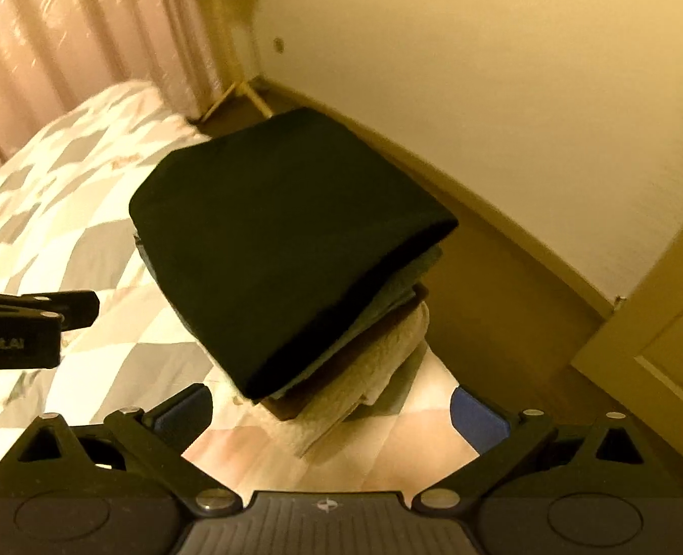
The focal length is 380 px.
From the camera, how far is pixel (541,360)? 1.054 metres
How do pixel (303,405) and pixel (483,39) compare, which is closer to the camera? Pixel (303,405)
Can you tell me which is farther away, pixel (542,91) or pixel (133,421)? Pixel (542,91)
What distance is pixel (569,431) from the camera at? 0.075 metres
Compute the norm of the vector from pixel (303,405) to pixel (483,39). 1.114 metres
Work out how far pixel (133,421) is from pixel (115,123). 1.040 metres
